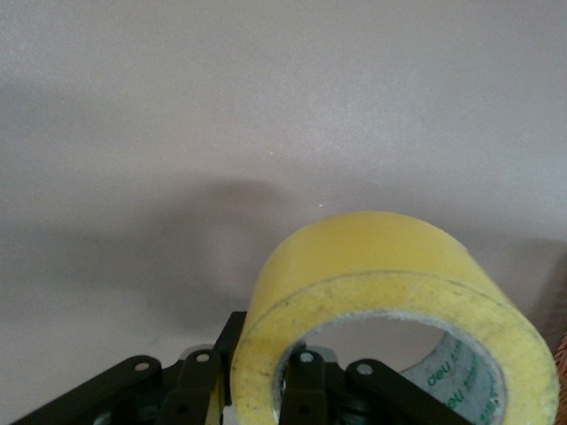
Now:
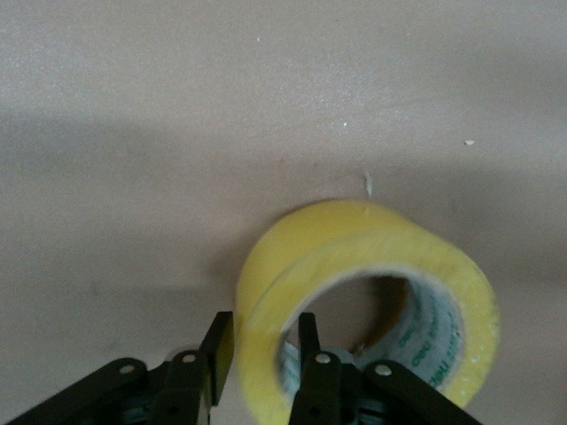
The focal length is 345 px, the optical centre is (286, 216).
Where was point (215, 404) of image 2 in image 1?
on the gripper
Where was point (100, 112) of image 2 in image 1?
[169, 195]
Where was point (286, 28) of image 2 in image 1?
[289, 148]
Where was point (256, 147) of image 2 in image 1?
[263, 218]
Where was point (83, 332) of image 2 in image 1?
[140, 332]
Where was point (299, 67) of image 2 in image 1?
[294, 171]
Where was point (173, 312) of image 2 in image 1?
[200, 320]
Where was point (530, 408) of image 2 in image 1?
hidden
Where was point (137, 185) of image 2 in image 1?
[187, 240]
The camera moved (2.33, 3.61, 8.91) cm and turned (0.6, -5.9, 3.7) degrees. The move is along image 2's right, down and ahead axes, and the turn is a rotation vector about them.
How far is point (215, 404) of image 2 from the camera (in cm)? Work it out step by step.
Same point in image 1: it moves with the camera, so can't triangulate
Estimated depth ≈ 12.5 cm
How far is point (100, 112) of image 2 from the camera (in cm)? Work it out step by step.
Same point in image 1: (169, 195)
Lens distortion: small
Corrected for the turn = (169, 195) rotated by (-0.6, 5.9, -3.7) degrees = (206, 205)
Parallax in x = 206 − 100 = 106 px
Pixels from centre = 206 − 286 = -80 px
Depth = (focal length × move right − pixels from centre × move ahead) / parallax = (345 × 2.33 − (-80) × 8.91) / 106 = (803.85 − (-712.8)) / 106 = 1516.65 / 106 = 14.3 cm
